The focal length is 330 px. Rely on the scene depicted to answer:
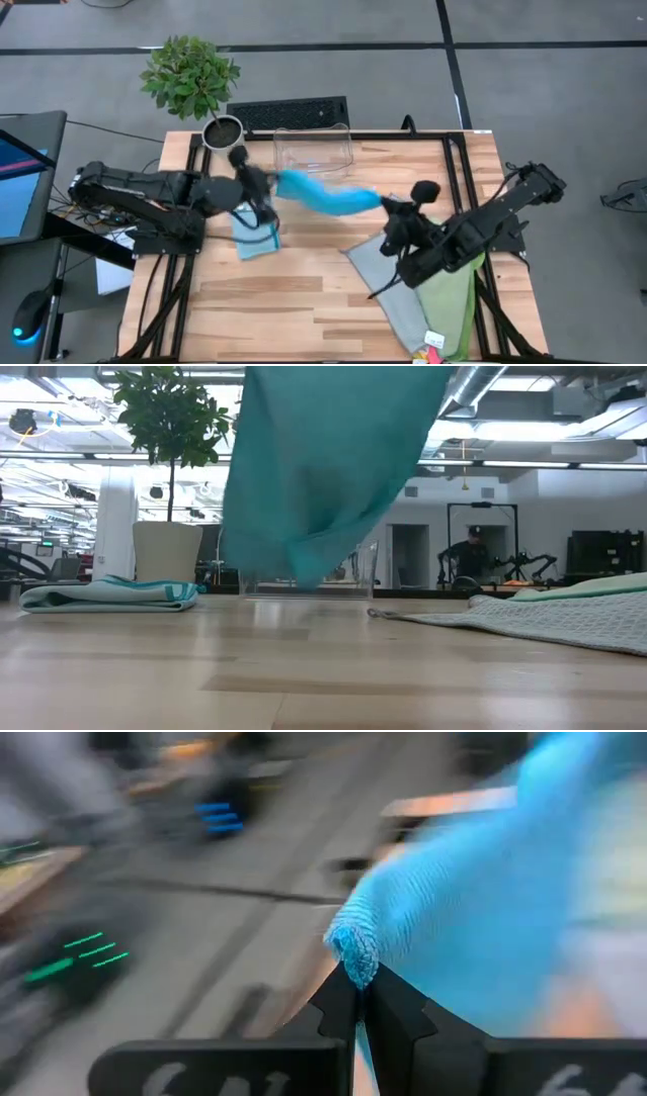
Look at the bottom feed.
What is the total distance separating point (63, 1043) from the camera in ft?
7.015

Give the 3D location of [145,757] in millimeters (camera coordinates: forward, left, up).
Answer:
(3167, 1765, 1559)

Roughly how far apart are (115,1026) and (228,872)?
1.506m

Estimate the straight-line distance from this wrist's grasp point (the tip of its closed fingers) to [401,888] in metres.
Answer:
0.042

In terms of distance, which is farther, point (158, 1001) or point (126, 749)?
point (126, 749)

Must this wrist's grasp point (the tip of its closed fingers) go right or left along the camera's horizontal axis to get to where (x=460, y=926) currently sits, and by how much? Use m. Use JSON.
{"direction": "right", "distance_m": 0.051}

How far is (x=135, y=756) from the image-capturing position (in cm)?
315.8

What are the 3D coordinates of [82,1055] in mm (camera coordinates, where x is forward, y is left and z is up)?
(1991, 1496, -854)

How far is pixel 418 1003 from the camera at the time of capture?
7.3 centimetres

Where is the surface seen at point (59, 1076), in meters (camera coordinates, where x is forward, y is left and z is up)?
(1.951, 1.611, -0.958)

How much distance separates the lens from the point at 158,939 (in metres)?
2.606

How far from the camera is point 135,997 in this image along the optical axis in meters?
2.198

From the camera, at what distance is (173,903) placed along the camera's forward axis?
2.922m

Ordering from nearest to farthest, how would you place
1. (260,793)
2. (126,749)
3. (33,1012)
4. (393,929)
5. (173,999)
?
(393,929)
(173,999)
(33,1012)
(126,749)
(260,793)

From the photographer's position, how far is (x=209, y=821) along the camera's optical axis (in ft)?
11.314

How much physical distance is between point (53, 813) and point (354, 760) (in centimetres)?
328.3

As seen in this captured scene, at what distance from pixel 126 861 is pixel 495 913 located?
14.686 ft

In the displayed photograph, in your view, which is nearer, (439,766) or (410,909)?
(410,909)

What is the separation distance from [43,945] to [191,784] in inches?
79.60

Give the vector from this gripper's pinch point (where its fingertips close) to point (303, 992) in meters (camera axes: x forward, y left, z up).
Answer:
(0.440, 0.048, -0.109)

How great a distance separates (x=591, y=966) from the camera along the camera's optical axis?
39.7cm

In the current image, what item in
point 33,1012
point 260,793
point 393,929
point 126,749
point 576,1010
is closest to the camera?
point 393,929

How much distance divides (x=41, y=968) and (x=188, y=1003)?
1075 millimetres

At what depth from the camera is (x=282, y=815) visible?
337.9 centimetres

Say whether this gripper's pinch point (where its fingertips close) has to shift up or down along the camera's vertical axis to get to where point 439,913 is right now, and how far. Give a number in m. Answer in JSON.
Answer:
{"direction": "up", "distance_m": 0.020}

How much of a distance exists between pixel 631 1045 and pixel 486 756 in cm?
252.5
